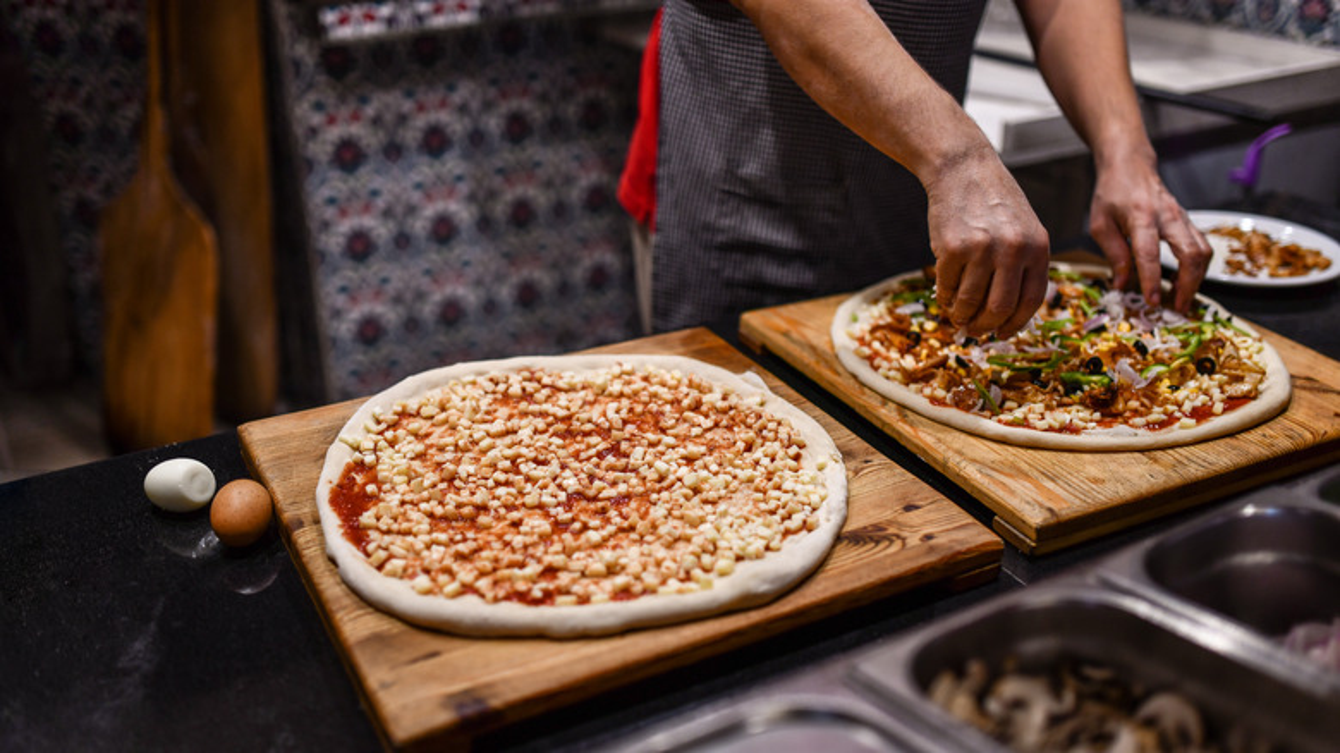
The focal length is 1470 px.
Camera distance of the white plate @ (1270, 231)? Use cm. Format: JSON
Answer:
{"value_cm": 148.1}
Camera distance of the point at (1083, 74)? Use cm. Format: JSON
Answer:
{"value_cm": 134.6}
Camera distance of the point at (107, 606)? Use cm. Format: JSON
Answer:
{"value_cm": 93.6}
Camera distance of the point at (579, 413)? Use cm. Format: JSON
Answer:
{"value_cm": 110.9}
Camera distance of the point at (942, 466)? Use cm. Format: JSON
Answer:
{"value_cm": 106.6}
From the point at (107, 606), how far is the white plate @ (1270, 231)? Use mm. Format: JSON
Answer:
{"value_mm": 1147}
